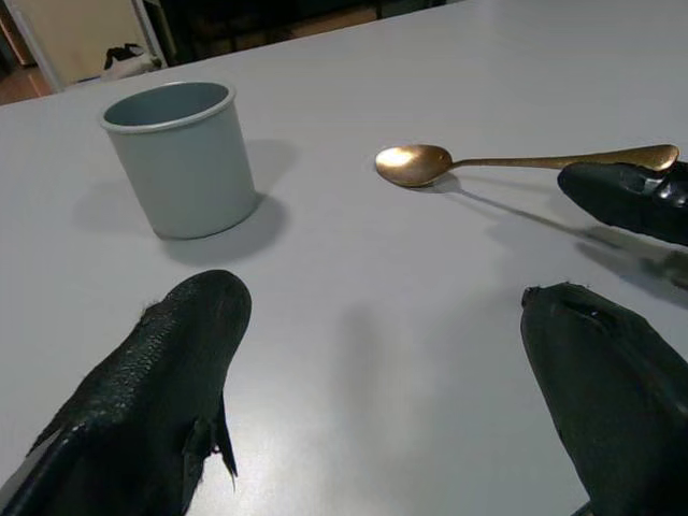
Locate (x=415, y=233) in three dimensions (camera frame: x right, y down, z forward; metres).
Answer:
(0.045, -0.015, 0.274)

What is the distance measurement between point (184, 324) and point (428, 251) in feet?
0.663

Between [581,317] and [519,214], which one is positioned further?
[519,214]

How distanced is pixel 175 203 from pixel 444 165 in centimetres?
18.2

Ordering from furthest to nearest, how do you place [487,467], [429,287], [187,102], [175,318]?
[187,102] → [429,287] → [487,467] → [175,318]

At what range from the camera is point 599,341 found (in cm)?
7.2

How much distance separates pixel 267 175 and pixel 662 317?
10.86 inches

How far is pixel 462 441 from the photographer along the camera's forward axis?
170mm

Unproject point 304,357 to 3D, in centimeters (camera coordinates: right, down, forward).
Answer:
(-1.9, 4.8, 21.0)

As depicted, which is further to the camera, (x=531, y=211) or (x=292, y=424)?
(x=531, y=211)

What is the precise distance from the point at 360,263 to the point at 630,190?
0.463 feet

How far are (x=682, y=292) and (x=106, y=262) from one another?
330 millimetres

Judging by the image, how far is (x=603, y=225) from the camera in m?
0.259

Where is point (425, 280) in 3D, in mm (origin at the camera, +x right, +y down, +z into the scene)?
(45, 12, 242)

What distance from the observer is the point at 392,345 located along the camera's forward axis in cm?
21.0

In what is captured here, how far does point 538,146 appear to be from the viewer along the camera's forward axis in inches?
13.42

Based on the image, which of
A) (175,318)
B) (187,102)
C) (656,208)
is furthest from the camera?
(187,102)

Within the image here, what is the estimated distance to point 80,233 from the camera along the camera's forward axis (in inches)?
12.36

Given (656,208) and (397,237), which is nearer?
(656,208)

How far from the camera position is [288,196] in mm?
325

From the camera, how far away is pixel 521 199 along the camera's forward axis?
0.289 m

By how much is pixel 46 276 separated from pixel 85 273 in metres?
0.025

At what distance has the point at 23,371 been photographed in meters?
0.221
